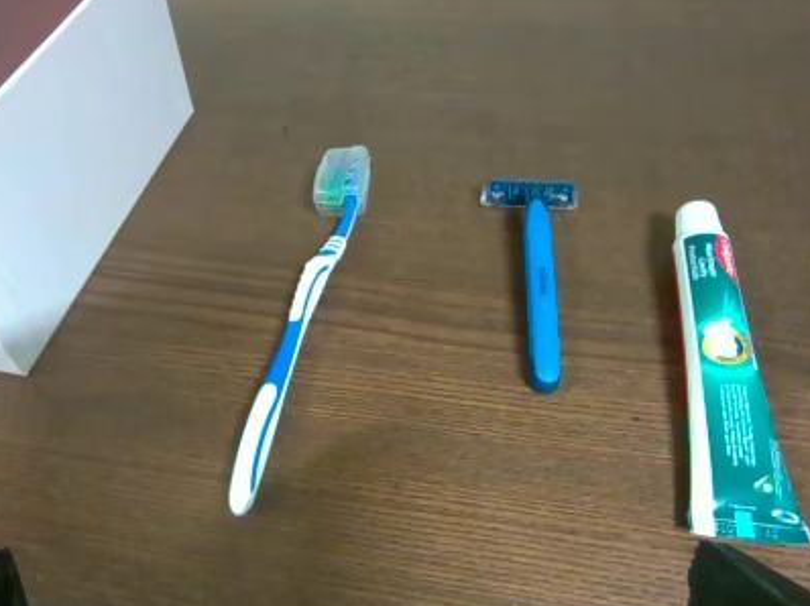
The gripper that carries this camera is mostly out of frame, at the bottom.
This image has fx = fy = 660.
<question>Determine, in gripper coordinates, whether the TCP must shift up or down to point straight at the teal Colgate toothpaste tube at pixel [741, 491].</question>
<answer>down</answer>
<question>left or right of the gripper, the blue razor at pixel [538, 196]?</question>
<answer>right</answer>
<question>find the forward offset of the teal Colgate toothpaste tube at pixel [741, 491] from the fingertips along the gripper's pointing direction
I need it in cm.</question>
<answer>9.9</answer>
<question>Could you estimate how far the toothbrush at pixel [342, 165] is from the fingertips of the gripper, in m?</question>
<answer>0.259</answer>
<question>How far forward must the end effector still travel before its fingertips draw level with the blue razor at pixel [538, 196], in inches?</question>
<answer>9.3</answer>
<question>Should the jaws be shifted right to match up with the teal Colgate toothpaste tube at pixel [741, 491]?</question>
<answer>yes</answer>
